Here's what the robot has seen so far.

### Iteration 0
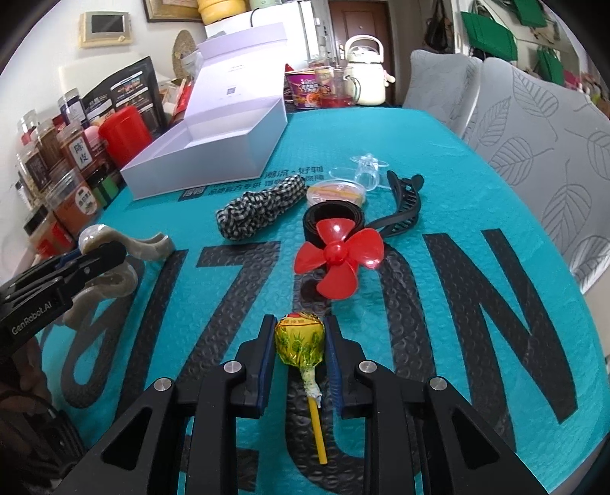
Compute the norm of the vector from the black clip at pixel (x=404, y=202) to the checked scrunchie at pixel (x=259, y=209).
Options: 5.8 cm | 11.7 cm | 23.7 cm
11.7 cm


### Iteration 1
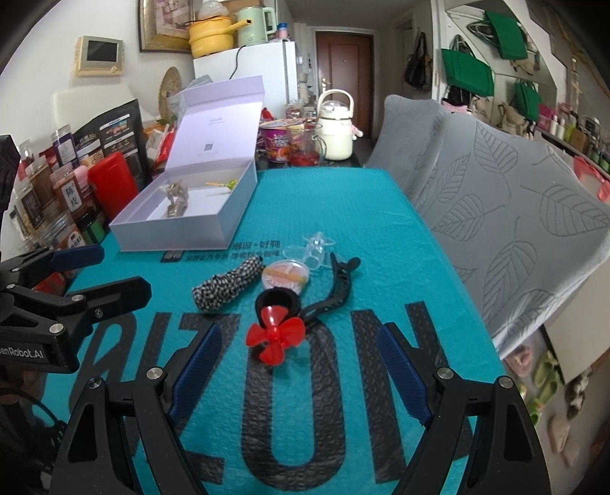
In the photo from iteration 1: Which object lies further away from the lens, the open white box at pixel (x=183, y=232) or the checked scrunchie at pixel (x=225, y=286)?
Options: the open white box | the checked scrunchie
the open white box

